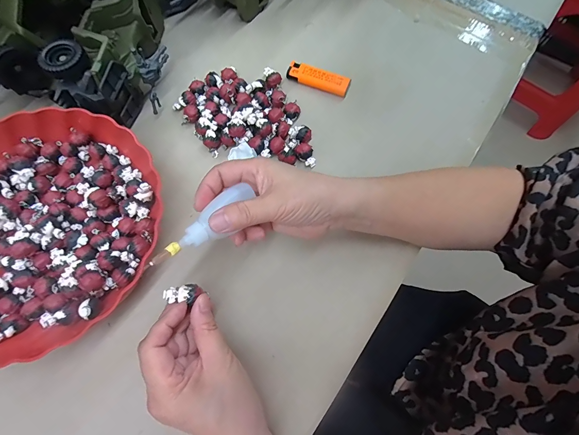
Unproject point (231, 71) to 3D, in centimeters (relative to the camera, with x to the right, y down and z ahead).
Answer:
(-7.4, -18.5, 38.0)

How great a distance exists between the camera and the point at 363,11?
426 millimetres

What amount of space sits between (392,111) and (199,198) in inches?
10.80

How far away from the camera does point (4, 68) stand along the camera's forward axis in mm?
313

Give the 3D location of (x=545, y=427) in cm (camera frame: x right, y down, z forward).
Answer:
(14.3, 11.7, 16.8)

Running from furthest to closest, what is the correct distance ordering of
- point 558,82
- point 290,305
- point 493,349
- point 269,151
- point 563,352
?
1. point 558,82
2. point 269,151
3. point 290,305
4. point 493,349
5. point 563,352

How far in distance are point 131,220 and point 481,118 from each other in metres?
0.43

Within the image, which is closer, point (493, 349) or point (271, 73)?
point (493, 349)

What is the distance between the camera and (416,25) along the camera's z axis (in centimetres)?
42.2

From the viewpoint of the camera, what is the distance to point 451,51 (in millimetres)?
400

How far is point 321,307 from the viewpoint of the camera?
0.975 ft

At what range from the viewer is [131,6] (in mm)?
352

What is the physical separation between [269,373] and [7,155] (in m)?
0.36

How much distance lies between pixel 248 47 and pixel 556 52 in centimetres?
164.4

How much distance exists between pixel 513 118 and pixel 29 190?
154.3cm

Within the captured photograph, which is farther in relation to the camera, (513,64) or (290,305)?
(513,64)

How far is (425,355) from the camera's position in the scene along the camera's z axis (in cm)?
36.8

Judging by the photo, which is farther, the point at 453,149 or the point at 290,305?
the point at 453,149

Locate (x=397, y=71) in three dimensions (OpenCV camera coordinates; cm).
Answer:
(13.8, -18.7, 38.3)

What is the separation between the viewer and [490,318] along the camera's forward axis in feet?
0.81

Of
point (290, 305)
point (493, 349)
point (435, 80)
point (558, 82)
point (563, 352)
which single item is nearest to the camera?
point (563, 352)

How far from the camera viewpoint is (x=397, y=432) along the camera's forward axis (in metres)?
0.34
